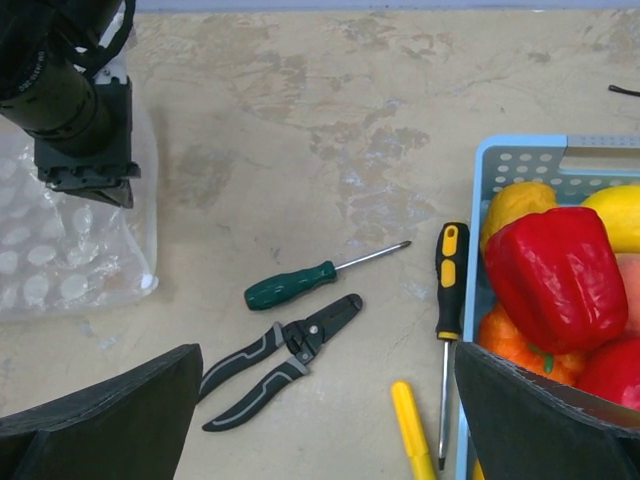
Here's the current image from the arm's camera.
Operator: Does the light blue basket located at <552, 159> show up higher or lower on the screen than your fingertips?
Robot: The light blue basket located at <552, 159> is higher in the photo.
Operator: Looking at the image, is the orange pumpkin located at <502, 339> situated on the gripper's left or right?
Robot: Right, no doubt.
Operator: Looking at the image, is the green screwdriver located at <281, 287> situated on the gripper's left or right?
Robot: Left, no doubt.
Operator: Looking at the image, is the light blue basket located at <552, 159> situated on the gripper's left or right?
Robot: Right, no doubt.
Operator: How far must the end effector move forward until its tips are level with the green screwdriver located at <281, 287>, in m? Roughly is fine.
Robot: 0.18 metres along the approach axis.
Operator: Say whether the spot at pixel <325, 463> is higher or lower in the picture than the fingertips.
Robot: In the picture, the spot at pixel <325, 463> appears lower than the fingertips.
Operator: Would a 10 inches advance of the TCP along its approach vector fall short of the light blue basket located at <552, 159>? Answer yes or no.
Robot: no
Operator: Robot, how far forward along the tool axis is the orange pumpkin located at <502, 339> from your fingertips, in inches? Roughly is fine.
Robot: 4 inches ahead.
